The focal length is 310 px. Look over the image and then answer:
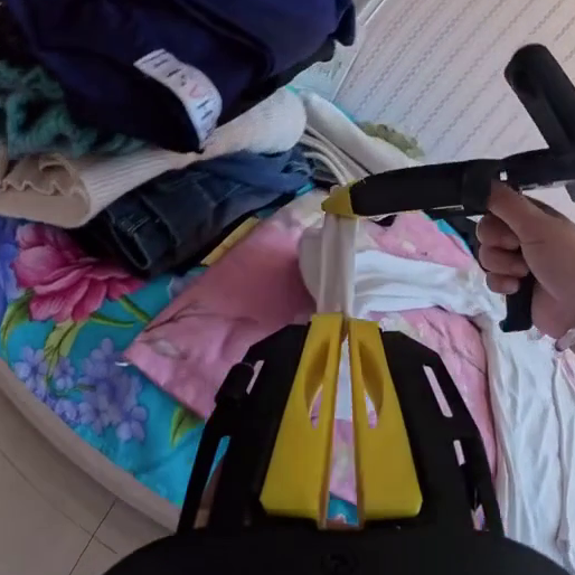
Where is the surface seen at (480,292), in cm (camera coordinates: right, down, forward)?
(47.2, 0.6, 67.9)

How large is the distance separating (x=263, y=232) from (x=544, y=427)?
0.555 meters

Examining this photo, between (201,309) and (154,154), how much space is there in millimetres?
131

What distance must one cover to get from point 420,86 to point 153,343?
7.415 ft

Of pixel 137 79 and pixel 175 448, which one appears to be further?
pixel 175 448

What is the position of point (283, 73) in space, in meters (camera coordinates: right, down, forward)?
(-0.009, -0.155, 0.203)

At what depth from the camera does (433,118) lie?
1814mm

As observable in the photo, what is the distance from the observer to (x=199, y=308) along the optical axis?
273mm

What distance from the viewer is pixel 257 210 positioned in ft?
1.477

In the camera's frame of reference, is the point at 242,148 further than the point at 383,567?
Yes

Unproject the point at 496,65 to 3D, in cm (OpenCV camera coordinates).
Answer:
(126.1, -150.8, 146.9)

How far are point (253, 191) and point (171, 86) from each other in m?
0.250

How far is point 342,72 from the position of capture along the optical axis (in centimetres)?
177.3

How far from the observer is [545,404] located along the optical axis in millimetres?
445

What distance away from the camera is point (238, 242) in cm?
36.2

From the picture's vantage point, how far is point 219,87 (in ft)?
0.509

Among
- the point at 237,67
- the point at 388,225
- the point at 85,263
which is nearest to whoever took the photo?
the point at 237,67

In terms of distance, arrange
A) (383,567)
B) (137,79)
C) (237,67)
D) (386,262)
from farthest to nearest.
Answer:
(386,262) → (237,67) → (137,79) → (383,567)

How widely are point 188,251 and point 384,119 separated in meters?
2.102

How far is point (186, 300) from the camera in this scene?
0.898 feet

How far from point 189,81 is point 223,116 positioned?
1.79 inches

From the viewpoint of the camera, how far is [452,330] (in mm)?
446

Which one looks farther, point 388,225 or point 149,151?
point 388,225
